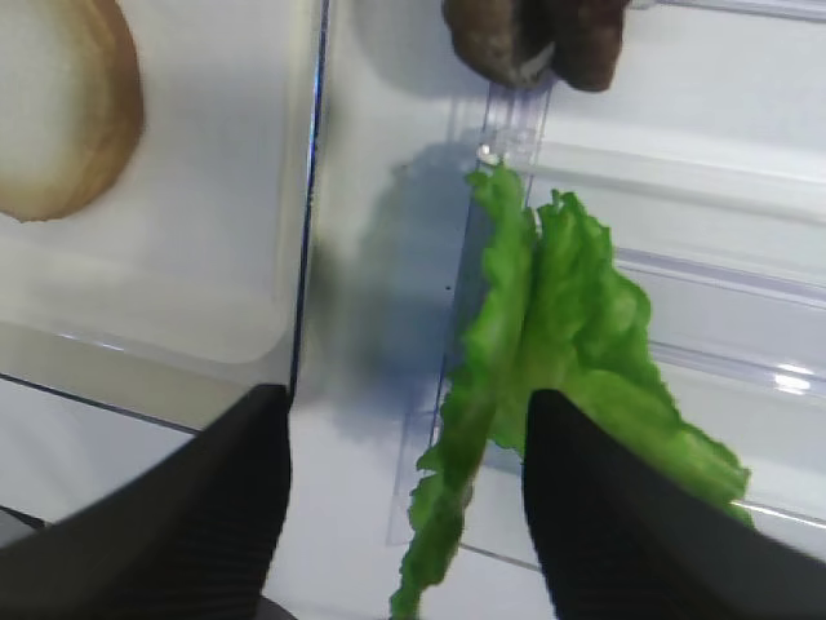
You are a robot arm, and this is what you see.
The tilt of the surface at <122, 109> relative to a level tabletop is 81°.
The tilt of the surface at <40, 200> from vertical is 88°.
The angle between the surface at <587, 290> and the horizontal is 69°.
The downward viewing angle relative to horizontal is 65°.
